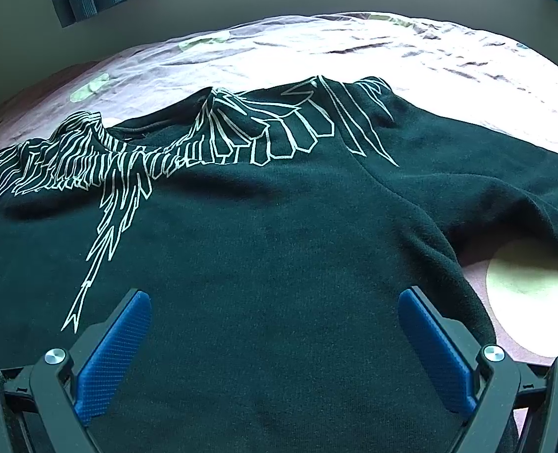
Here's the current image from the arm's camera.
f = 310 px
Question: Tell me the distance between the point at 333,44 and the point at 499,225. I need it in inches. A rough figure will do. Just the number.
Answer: 15

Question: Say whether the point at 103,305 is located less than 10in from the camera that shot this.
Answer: yes

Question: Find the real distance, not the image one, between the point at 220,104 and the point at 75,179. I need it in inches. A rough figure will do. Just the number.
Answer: 6

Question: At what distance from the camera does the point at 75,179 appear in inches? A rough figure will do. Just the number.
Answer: 10

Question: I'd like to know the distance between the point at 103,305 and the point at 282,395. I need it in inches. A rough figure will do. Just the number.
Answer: 5

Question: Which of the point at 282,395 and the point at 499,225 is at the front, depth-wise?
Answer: point at 282,395

